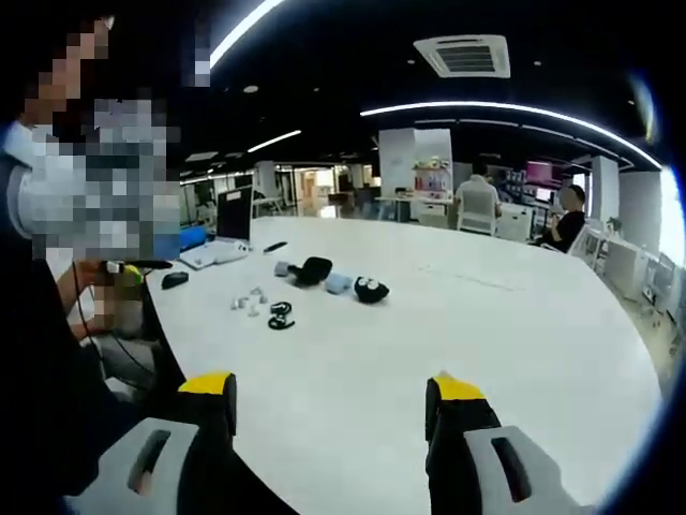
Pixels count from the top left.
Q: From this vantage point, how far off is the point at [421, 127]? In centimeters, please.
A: 424.8 cm
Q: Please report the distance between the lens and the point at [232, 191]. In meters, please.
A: 0.905 m
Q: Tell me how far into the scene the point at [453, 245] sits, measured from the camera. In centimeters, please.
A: 77.6 cm
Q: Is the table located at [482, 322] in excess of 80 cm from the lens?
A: No
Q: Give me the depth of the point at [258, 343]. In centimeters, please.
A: 33.6 cm
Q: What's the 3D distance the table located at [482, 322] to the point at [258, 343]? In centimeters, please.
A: 38.8 cm
